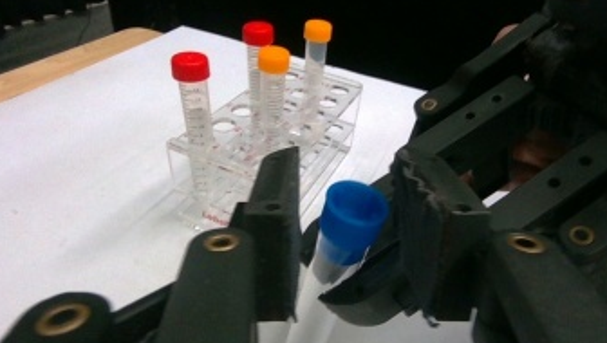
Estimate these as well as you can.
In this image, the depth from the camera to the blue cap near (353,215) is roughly 4 inches.
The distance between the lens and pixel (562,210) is 4 inches.
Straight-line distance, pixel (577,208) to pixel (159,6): 61 inches.
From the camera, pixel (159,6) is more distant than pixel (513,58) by 50 inches.
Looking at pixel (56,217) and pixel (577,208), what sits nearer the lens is pixel (577,208).
